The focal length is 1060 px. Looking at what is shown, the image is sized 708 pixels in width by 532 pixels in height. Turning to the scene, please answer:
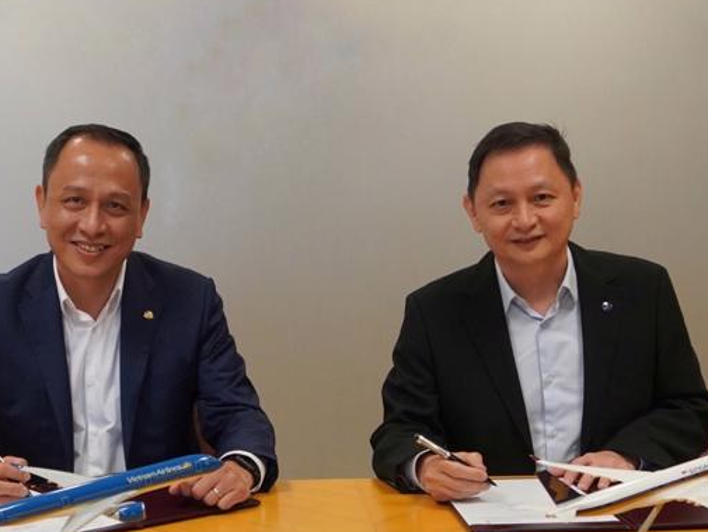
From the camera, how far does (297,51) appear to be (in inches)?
190

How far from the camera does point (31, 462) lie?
9.94ft

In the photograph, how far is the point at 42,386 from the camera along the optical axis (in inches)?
117

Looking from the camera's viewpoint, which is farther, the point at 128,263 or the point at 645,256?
the point at 645,256

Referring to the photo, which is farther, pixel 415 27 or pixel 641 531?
pixel 415 27

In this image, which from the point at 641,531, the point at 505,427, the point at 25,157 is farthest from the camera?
the point at 25,157

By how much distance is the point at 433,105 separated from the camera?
488 cm

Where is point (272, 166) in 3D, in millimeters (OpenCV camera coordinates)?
(-373, -454, 4862)

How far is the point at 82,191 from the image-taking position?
299cm

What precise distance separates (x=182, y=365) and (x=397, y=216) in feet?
6.54

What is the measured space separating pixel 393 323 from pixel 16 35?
214 centimetres

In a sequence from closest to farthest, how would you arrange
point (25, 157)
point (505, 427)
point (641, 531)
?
1. point (641, 531)
2. point (505, 427)
3. point (25, 157)

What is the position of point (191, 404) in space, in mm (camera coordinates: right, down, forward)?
(-494, 421, 3196)

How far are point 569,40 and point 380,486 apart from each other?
2.87 metres

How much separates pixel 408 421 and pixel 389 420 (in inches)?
2.2

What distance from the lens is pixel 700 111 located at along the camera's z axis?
4984mm

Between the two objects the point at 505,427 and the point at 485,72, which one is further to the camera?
the point at 485,72

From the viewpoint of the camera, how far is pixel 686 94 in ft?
16.3

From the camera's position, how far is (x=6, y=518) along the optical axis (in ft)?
5.99

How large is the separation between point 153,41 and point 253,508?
9.30 ft

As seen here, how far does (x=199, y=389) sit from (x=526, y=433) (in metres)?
0.96

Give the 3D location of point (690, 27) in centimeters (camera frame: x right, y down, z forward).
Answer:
(154, -109, 496)

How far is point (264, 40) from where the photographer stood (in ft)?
15.8
